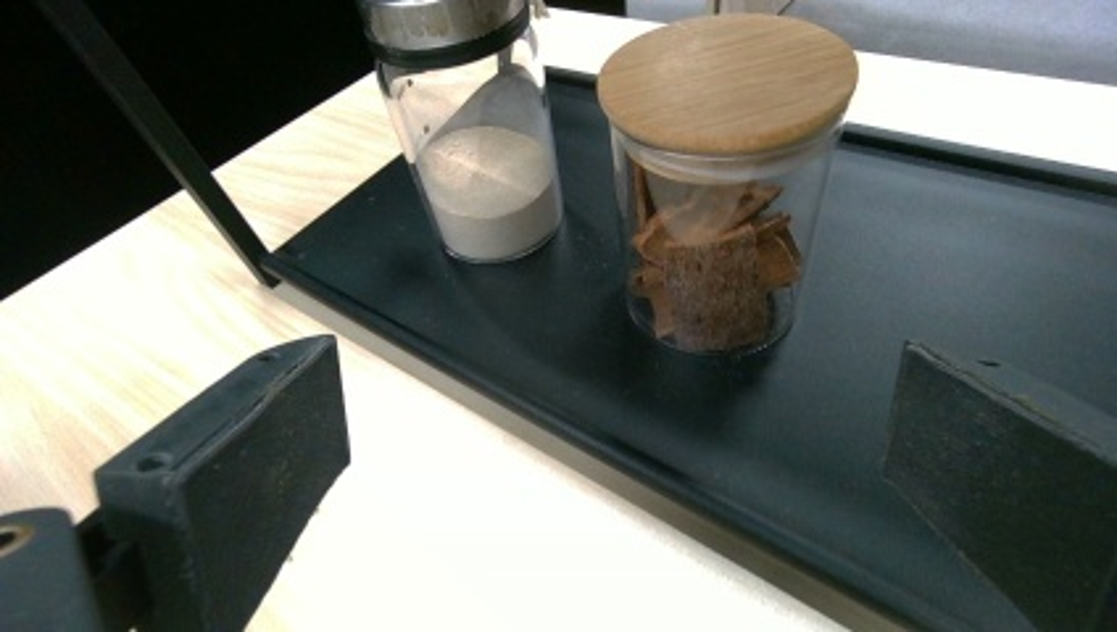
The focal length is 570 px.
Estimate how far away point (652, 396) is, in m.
0.19
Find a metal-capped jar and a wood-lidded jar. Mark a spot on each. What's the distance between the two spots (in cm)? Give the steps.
Metal-capped jar: at (475, 130), depth ≈ 19.6 cm
Wood-lidded jar: at (717, 185), depth ≈ 14.5 cm
Gap across the image ≈ 7.5 cm
Depth gap = 19.6 - 14.5 = 5.1 cm
Distance = √(gap across the image² + depth gap²) = √(7.5² + 5.1²) = 9.1 cm
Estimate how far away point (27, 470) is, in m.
0.22
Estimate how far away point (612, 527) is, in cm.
17.4
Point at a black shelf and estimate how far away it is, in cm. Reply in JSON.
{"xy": [923, 264], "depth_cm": 21.1}
